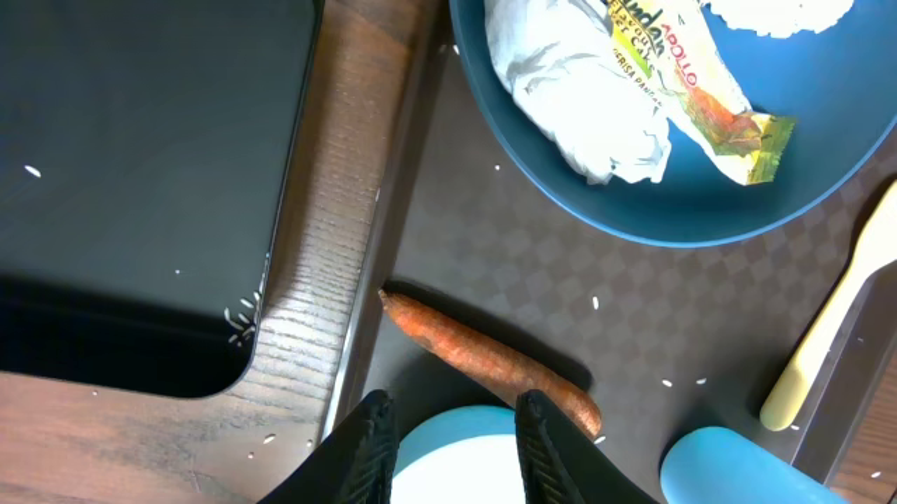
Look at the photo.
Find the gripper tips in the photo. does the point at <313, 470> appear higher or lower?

lower

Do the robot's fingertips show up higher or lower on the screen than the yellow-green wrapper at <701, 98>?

lower

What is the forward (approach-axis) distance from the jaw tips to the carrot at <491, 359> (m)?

approximately 0.102 m

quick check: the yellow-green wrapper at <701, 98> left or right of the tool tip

right

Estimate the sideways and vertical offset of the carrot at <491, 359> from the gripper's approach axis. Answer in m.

right by 0.019 m / down by 0.069 m

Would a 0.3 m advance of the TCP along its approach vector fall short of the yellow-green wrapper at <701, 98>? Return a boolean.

false

